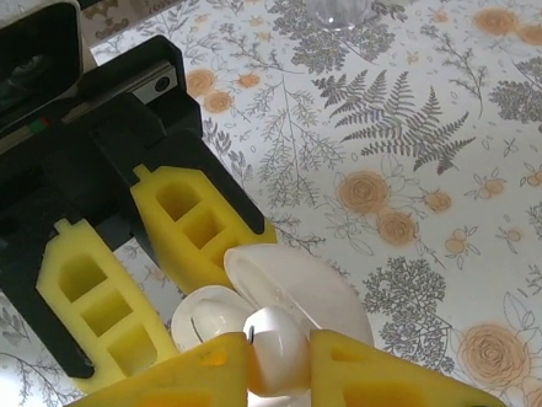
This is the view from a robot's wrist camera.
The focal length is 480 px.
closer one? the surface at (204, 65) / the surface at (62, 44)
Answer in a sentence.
Between the surface at (204, 65) and the surface at (62, 44), the lens is nearest to the surface at (62, 44).

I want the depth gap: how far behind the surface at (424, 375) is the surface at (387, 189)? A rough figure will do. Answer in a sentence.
The difference in camera distance, the surface at (387, 189) minus the surface at (424, 375), is 12 in.

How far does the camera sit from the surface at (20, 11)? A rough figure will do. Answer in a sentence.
The camera sees the surface at (20, 11) at a depth of 3 in.

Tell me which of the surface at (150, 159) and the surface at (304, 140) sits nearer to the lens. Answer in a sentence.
From the camera's viewpoint, the closer of the surface at (150, 159) and the surface at (304, 140) is the surface at (150, 159).

